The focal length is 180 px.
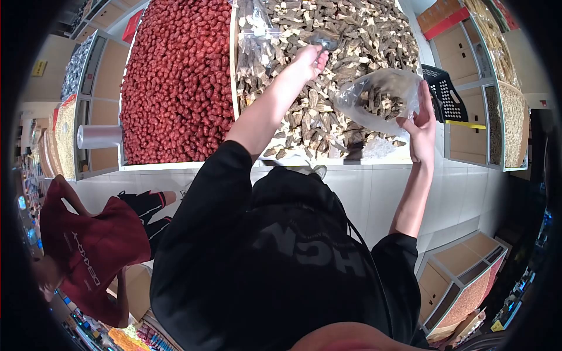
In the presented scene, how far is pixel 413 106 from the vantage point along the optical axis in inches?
10.10

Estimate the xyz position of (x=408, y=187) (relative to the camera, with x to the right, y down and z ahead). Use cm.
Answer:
(25.5, 3.4, 30.8)

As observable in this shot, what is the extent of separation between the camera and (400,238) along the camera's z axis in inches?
12.55

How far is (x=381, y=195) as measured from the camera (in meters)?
1.47

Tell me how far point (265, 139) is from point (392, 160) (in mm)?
527

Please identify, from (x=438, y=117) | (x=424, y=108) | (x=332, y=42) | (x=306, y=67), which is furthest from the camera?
(x=438, y=117)

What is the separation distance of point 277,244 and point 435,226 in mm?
2374

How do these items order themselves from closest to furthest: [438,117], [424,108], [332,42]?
[424,108] < [332,42] < [438,117]

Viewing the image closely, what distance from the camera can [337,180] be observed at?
150.7 centimetres

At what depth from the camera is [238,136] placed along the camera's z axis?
29.7 cm

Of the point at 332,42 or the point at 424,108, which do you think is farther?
the point at 332,42

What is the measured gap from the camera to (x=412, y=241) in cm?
30.7

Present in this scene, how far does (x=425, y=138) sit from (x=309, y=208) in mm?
313

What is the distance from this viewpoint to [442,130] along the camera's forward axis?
1.40 meters

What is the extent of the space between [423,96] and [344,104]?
209 millimetres

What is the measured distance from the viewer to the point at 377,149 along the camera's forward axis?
578 millimetres

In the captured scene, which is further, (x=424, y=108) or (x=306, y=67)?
(x=306, y=67)

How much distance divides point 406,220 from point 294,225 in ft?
0.81

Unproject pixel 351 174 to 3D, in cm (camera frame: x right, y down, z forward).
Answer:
(55.6, 2.6, 146.8)

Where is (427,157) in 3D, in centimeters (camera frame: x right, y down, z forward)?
(25.9, -2.6, 25.0)

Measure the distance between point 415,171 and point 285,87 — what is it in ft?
1.00

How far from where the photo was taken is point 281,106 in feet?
1.06

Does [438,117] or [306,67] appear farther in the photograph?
[438,117]
